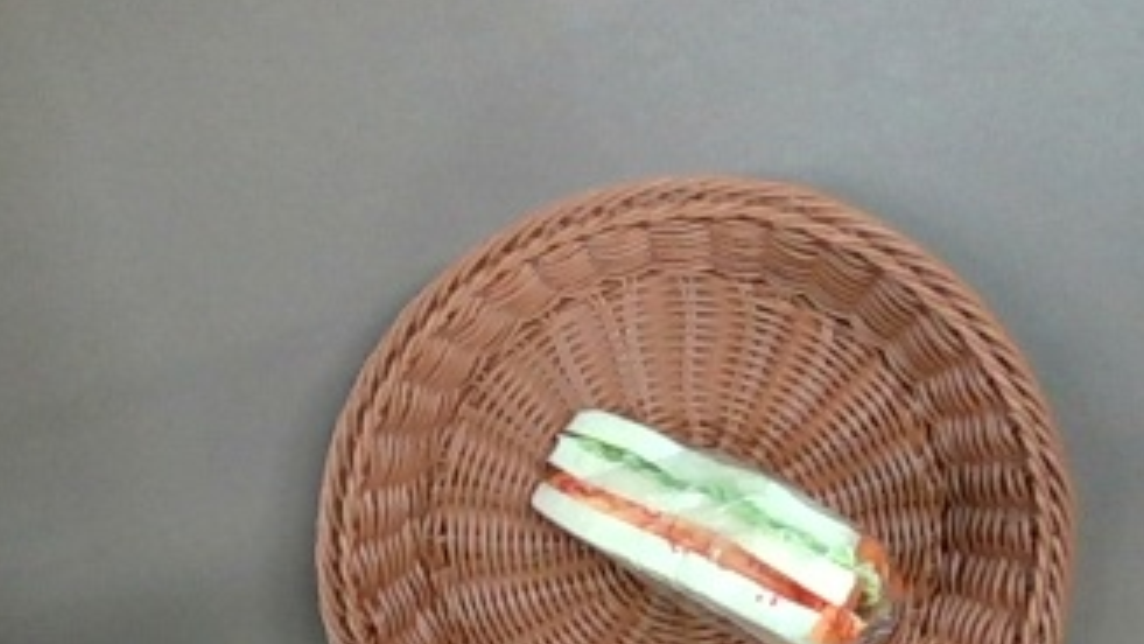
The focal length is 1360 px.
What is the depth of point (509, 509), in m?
0.576
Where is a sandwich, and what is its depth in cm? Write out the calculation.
Position in the image: (704, 526)
Edges: (687, 598), (757, 472)
Size in the image = sqrt((757 - 687)^2 + (598 - 472)^2) = 144 px
Physical size ≈ 5.2 cm
Distance from the camera = focal length * physical size / size in the image = 1360 * 5.2 / 144 = 49.1 cm
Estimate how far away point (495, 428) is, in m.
0.570
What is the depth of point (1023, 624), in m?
0.531
